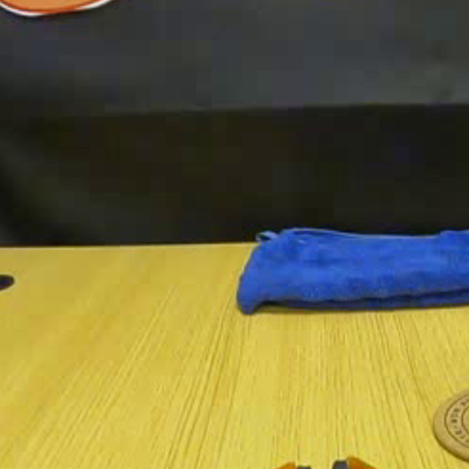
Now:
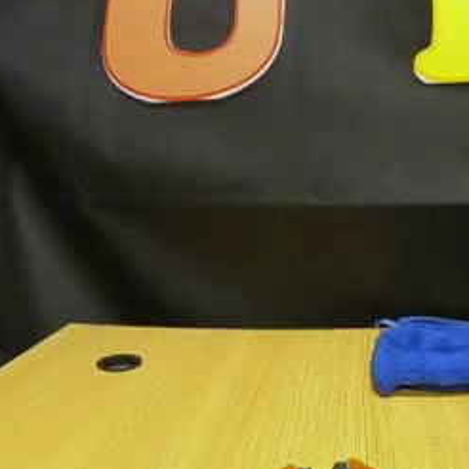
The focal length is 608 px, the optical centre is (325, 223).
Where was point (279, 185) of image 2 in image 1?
[155, 95]
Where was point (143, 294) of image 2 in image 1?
[27, 213]
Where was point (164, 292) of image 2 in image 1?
[47, 210]
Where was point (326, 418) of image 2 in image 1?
[182, 337]
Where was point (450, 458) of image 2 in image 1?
[303, 380]
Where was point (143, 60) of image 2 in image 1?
out of view
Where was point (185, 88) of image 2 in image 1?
out of view
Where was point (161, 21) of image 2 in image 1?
out of view
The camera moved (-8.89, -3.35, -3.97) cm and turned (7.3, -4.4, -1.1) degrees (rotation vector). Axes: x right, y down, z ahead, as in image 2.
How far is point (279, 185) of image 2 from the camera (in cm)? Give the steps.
Match in image 1: (155, 95)
Lens distortion: too large to triangulate
Depth by eye ≈ 77.2 cm
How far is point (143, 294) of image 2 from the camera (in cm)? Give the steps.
Match in image 1: (27, 213)
Lens distortion: too large to triangulate
Depth by eye ≈ 83.7 cm
